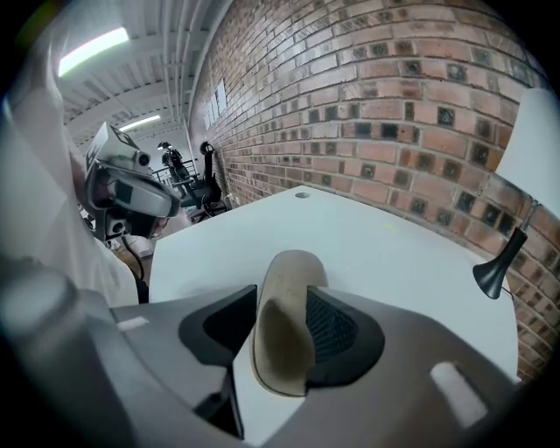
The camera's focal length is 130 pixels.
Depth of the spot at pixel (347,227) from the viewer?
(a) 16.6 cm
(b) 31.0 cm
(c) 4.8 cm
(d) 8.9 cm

b

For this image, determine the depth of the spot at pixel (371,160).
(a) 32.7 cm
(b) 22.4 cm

a

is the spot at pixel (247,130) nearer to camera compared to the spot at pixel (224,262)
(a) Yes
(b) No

b

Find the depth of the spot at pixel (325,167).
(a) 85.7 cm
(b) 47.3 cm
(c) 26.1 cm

b

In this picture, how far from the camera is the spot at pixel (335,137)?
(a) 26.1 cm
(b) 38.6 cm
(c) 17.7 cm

b

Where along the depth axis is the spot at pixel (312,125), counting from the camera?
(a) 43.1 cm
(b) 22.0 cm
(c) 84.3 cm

a

